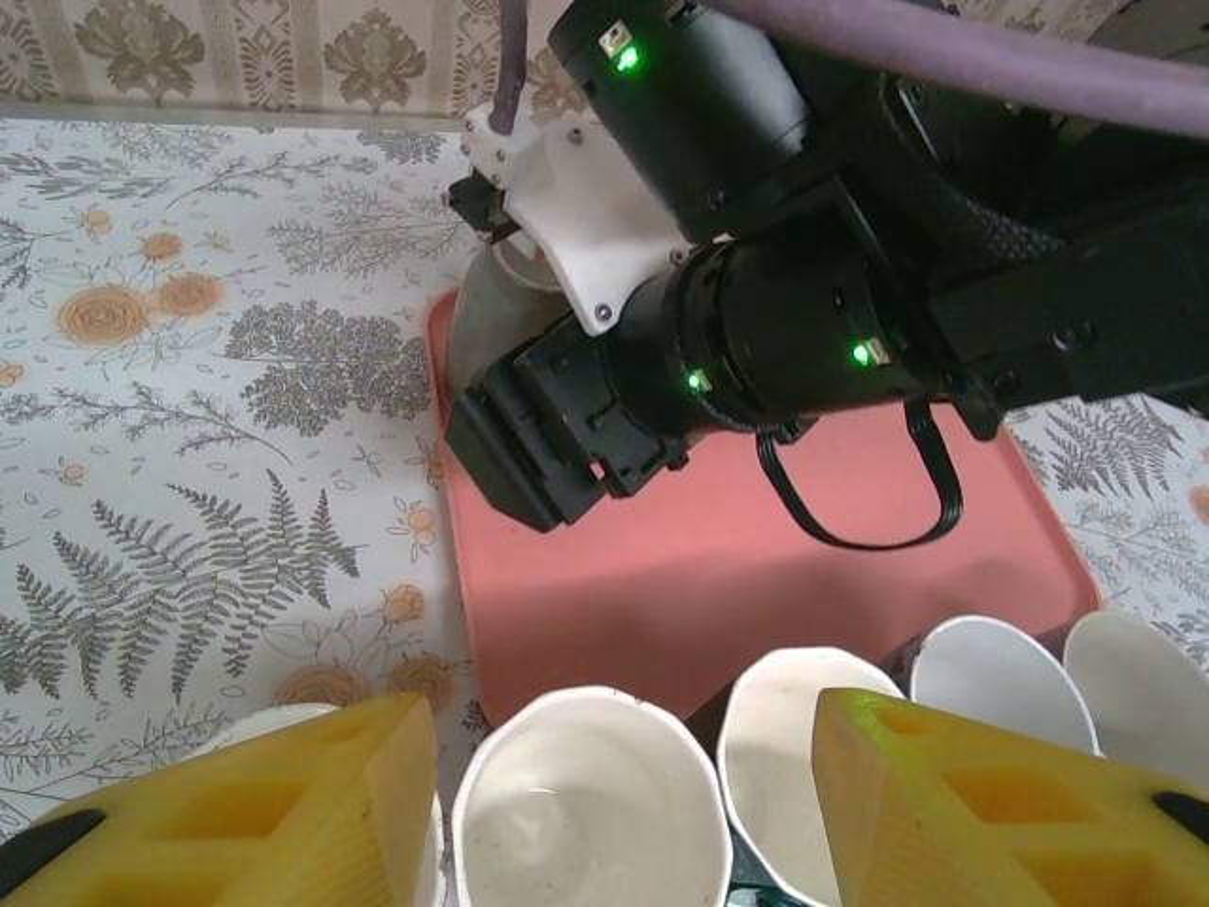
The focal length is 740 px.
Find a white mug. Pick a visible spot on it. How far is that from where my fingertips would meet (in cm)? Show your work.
Where the fingertips would meet: pixel (625, 724), depth ≈ 9.4 cm
White mug: pixel (590, 804), depth ≈ 29.5 cm
Ahead = object depth - fingertip depth = 29.5 - 9.4 = 20.1 cm
Right of the fingertips ≈ -1.0 cm
Down from the fingertips ≈ 10.6 cm
Straight-line distance = √(ahead² + right² + down²) = √(20.1² + (-1.0)² + 10.6²) = 22.7 cm
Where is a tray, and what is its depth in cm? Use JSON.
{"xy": [656, 596], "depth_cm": 37.6}
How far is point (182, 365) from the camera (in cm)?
37.5
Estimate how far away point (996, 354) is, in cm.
14.4
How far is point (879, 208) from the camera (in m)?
0.152
